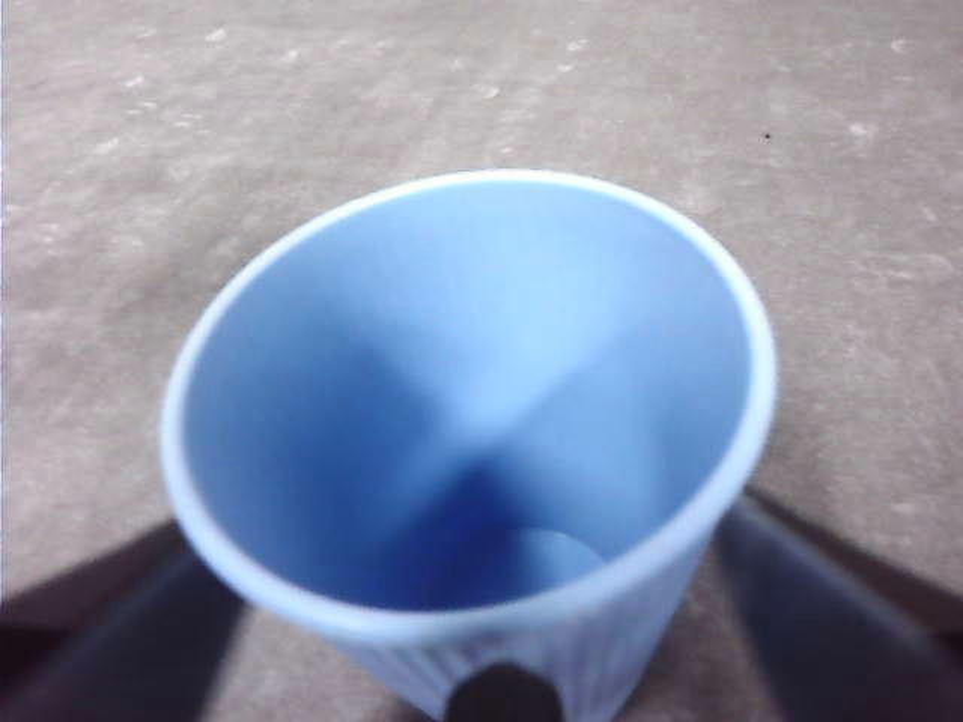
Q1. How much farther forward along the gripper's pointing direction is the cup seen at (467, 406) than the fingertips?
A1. 17 mm

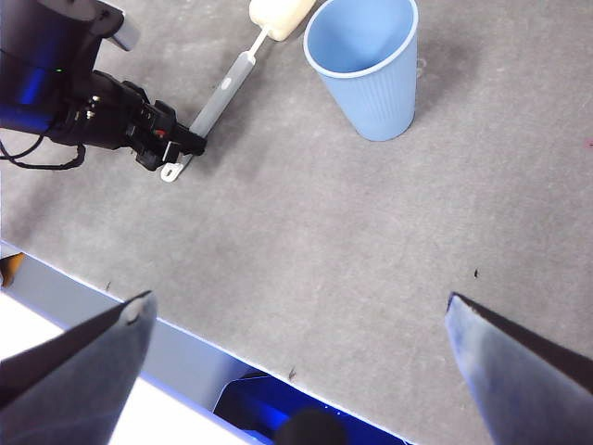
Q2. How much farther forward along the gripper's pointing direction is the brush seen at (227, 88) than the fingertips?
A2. 353 mm

